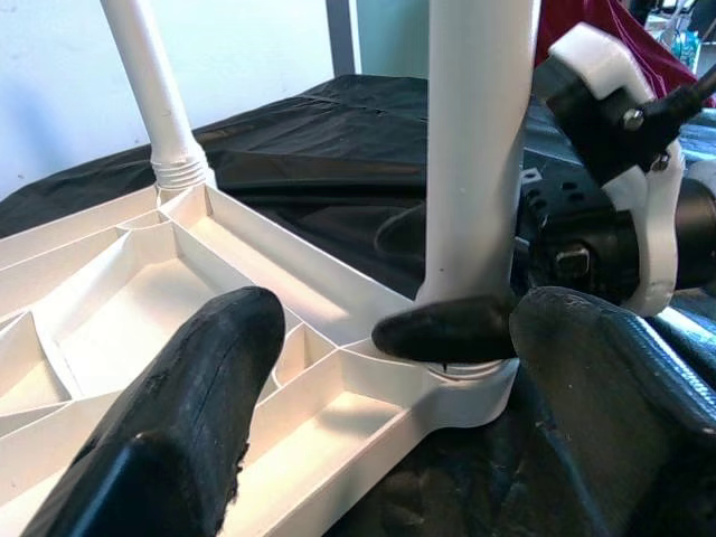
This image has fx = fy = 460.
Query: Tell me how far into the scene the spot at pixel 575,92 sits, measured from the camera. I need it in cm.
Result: 14.3 centimetres.
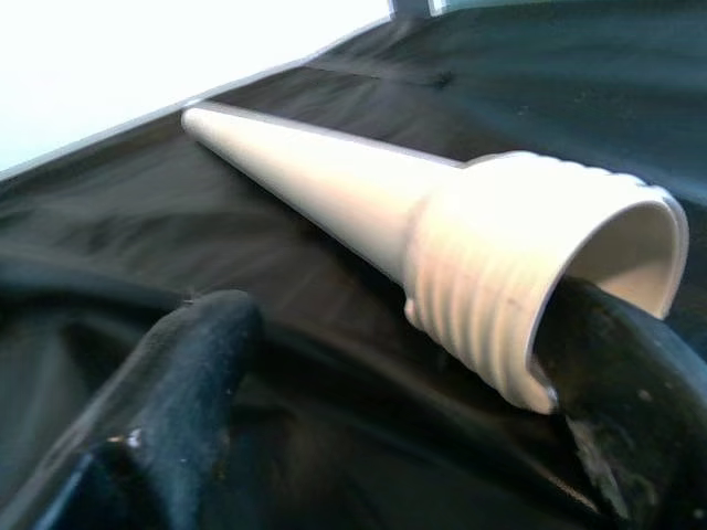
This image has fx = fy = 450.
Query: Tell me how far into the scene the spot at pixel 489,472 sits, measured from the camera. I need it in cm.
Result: 8.9 centimetres.
